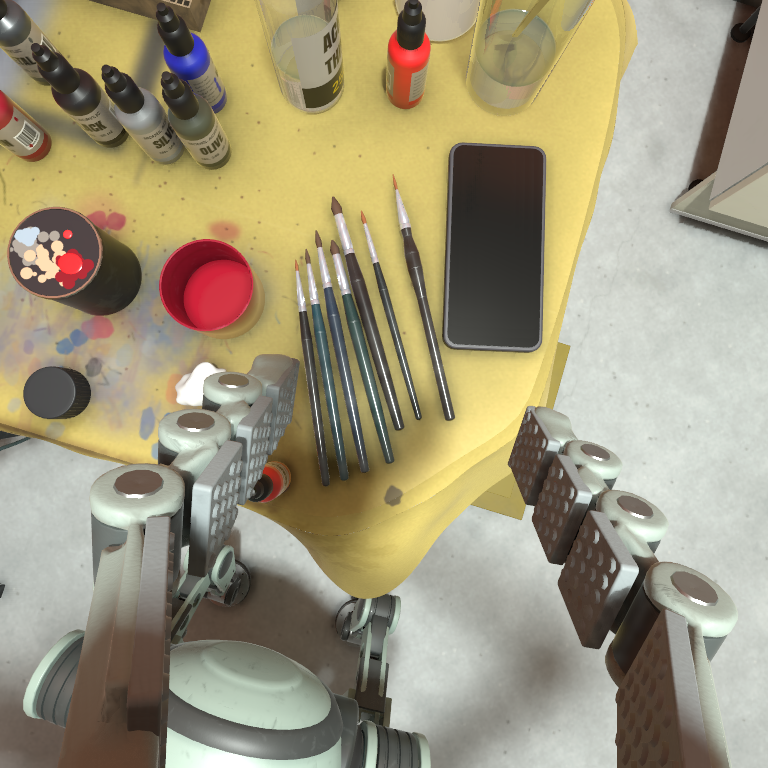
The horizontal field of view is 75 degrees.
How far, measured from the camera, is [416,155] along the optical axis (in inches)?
15.66

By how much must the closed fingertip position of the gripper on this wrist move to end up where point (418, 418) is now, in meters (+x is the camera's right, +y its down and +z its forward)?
(0.019, 0.011, 0.231)

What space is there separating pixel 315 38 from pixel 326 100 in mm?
64

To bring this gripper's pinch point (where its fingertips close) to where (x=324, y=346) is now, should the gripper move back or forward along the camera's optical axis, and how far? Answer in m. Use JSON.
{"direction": "forward", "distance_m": 0.230}

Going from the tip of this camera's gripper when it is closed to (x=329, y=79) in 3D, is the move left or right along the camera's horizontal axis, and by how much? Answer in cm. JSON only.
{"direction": "left", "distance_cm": 4.6}

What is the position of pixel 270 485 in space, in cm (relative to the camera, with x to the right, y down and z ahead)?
(-7.3, 6.5, 32.3)

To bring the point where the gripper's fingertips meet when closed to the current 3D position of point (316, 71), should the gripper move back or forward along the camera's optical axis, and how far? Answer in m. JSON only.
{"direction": "forward", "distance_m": 0.200}

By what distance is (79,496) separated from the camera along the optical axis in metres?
1.042

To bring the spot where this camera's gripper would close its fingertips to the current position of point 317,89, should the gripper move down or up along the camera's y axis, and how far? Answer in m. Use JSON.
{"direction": "up", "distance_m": 0.231}

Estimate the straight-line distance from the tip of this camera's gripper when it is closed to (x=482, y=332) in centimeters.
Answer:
24.7

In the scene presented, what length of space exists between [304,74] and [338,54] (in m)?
0.029

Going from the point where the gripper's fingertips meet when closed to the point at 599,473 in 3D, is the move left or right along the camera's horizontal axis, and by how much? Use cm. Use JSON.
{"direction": "right", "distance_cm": 4.8}

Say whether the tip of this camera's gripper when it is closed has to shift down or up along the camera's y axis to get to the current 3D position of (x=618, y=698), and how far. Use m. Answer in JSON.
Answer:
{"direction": "down", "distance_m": 0.041}

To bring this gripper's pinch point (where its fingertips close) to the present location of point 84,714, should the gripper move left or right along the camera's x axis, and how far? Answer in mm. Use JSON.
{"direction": "left", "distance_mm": 42}

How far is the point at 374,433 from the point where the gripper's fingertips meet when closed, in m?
0.236

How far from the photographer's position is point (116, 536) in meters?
0.082

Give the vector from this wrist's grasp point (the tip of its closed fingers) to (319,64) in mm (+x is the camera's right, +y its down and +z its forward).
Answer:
(-51, -234, 195)

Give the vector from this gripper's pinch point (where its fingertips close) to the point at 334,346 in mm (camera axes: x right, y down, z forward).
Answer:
(-44, -44, 231)

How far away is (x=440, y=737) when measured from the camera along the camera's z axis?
1024 millimetres

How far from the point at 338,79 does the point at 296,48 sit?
55 millimetres
